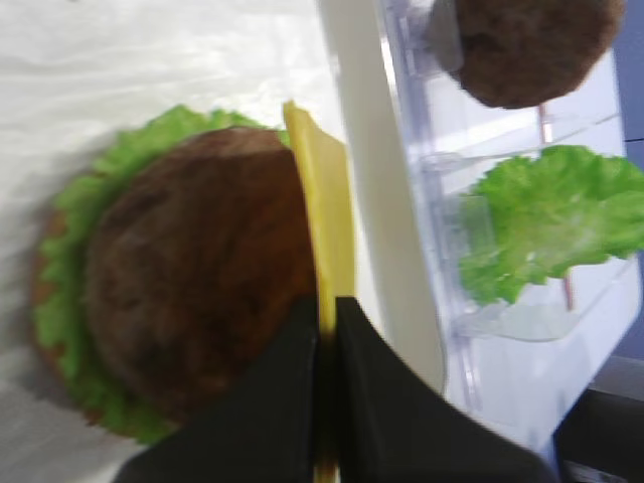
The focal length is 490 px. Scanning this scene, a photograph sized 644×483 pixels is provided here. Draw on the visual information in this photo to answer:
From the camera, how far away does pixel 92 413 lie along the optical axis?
0.136 meters

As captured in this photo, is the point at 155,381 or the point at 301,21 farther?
the point at 301,21

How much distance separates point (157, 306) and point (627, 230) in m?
0.257

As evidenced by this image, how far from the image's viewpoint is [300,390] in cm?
7.6

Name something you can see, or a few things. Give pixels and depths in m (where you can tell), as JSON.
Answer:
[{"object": "patty", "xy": [192, 283], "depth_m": 0.133}, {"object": "cheese", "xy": [322, 211]}]

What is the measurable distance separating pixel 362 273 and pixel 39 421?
0.477 feet

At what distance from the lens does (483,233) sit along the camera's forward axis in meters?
0.280

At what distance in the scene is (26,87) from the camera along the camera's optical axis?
147 mm

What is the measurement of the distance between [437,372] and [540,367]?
7.43 inches

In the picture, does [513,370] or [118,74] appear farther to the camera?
[513,370]

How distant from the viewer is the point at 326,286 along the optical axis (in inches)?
4.22

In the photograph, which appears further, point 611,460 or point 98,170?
point 611,460

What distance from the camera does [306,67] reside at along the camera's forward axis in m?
0.221

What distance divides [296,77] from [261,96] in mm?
22

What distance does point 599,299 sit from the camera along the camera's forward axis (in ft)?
1.585

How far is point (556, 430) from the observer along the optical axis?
0.432 metres

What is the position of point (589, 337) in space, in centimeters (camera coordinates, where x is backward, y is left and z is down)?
(-46.4, -24.8, 11.1)

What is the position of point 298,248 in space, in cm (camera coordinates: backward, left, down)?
(-16.0, 0.8, 1.0)
